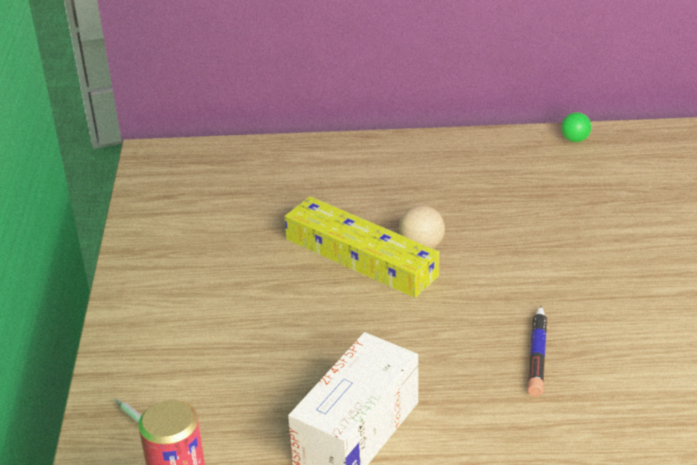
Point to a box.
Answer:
[363, 246]

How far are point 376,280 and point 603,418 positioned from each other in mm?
322

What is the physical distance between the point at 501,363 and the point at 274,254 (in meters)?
0.321

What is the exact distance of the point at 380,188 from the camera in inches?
63.50

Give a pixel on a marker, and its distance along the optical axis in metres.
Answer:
[537, 354], 1.340 metres

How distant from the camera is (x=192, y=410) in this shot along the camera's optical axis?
3.701 ft

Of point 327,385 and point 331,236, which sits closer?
point 327,385

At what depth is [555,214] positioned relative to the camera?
1557 mm

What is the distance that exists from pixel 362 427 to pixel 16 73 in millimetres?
651

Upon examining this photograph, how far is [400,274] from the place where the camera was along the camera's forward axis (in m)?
1.435

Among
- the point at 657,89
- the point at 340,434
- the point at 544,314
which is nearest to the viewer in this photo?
the point at 340,434

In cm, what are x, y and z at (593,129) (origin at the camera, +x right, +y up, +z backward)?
(33.2, 13.9, -170.3)

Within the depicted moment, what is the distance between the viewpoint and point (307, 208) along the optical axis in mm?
1522

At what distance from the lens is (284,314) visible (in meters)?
1.427

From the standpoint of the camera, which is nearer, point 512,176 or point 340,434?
point 340,434

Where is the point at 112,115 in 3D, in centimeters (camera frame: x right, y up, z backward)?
(-57.7, 28.6, -307.0)

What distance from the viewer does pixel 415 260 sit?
4.715 ft

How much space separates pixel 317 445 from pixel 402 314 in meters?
0.258

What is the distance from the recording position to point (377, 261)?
57.07 inches
